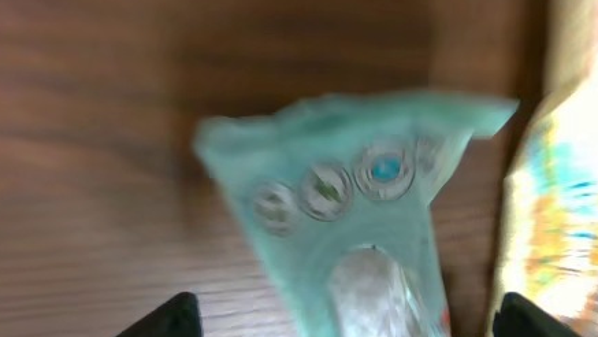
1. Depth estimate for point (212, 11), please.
118 millimeters.
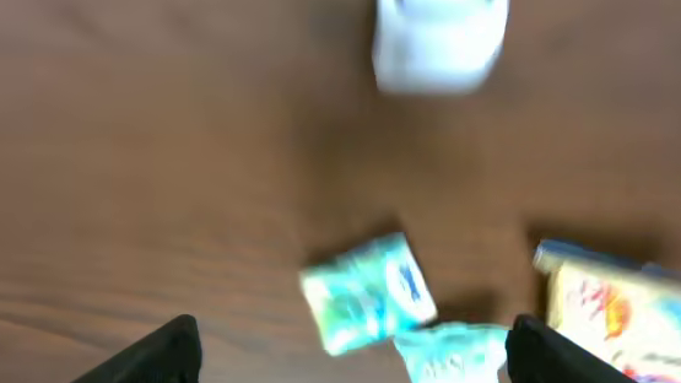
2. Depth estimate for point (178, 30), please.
310 millimeters.
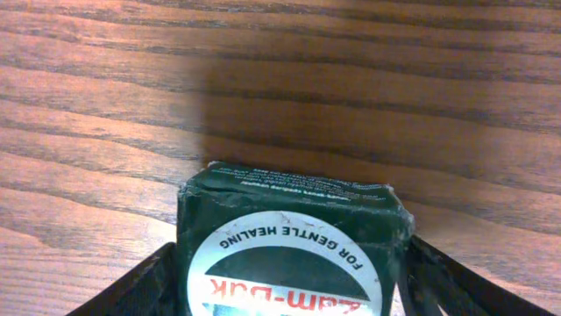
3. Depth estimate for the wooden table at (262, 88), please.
95 millimeters.
